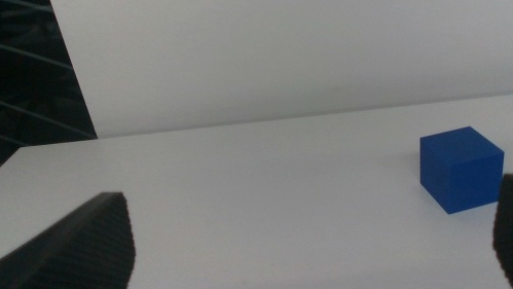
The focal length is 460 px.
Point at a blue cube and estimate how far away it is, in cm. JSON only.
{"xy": [461, 169], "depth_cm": 38.6}
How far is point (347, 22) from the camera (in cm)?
59.9
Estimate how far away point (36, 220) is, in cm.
45.9
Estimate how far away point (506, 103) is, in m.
0.58
